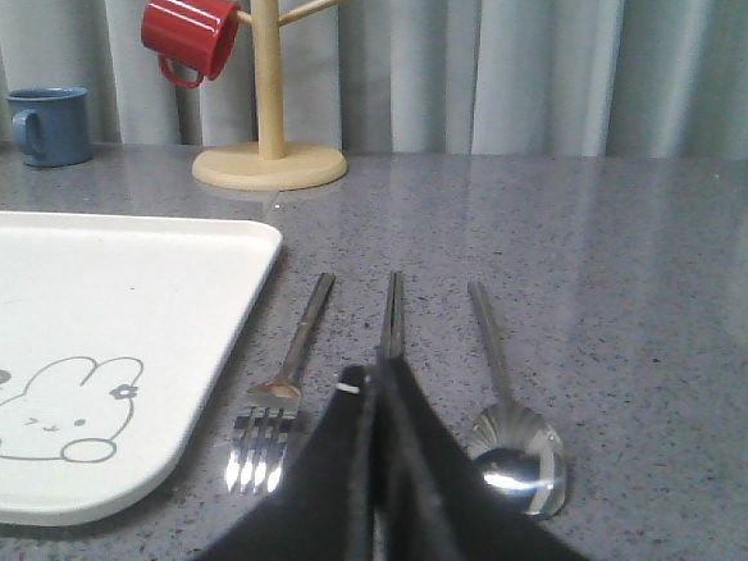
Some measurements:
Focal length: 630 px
[request] How far ahead of your fingertips is the tray at <89, 281>, counting only the way the gripper faces?
[reply] 25.1 cm
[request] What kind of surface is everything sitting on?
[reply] A speckled grey countertop
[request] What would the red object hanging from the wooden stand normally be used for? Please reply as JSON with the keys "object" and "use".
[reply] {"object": "mug", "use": "holding drinks"}
[request] Up or down in my own frame, to aim at the spot at <510, 439>?
[reply] Down
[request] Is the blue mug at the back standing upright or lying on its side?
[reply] Standing upright
[request] How far forward of the tool tip is the spot at <395, 313>, along the tool axis?
[reply] 21.9 cm
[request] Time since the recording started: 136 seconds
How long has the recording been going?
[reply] 136 seconds
[request] How far to the side of the end effector does the tray at <89, 281> lie?
[reply] Left: 17.3 cm
